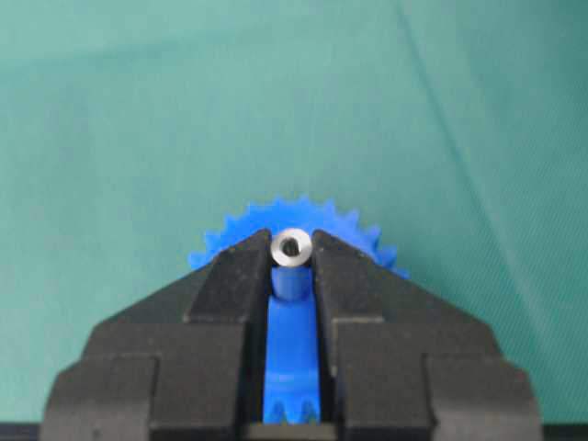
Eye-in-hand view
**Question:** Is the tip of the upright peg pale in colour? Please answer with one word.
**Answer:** Yes

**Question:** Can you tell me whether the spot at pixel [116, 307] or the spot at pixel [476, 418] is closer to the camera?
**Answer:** The nearer one is the spot at pixel [476, 418].

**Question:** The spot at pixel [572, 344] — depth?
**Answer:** 21.7 centimetres from the camera.

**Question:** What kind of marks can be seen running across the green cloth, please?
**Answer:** Straight fold creases

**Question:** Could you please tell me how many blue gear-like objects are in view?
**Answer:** One

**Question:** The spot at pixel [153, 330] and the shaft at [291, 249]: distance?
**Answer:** Approximately 5.7 centimetres.

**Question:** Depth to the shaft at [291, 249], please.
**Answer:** The depth is 14.4 centimetres.

